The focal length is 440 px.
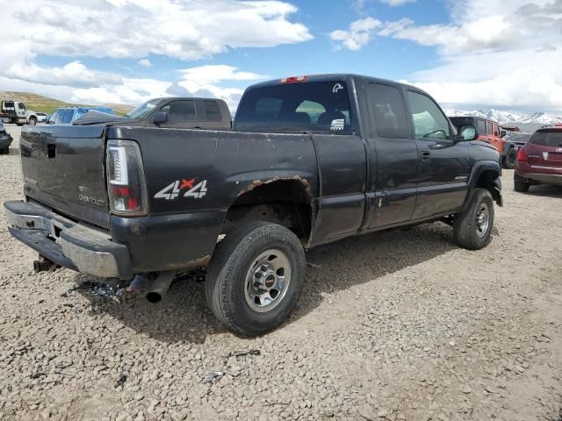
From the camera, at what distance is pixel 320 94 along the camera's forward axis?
13.6 ft

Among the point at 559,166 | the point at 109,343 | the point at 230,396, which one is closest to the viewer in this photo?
the point at 230,396

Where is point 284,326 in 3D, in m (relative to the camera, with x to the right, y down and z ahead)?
(0.02, 0.91, 3.41)

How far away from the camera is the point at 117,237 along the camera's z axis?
2.55 metres

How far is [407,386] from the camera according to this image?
272cm

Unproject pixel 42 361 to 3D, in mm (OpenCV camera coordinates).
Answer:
(-1515, 963, 2771)

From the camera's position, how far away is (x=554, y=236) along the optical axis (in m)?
6.61

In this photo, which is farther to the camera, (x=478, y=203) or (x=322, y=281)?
(x=478, y=203)

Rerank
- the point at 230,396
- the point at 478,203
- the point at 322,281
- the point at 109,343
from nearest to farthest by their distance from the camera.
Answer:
the point at 230,396 → the point at 109,343 → the point at 322,281 → the point at 478,203

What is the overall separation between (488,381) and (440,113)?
326cm

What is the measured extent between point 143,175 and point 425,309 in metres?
2.66

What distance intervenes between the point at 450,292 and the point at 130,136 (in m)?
3.27

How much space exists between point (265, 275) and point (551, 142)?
10.1m

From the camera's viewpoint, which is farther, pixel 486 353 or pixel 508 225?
pixel 508 225

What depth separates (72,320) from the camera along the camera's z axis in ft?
10.7

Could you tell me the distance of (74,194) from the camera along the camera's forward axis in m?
2.96

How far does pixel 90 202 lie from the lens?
2.80 metres

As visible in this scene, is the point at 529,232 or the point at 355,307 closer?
the point at 355,307

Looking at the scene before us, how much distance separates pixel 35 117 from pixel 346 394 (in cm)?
4246

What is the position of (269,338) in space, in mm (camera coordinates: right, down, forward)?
(-87, 943, 3219)

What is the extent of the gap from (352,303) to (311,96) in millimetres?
1989

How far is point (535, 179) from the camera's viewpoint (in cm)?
1066

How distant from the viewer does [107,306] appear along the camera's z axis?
352 cm
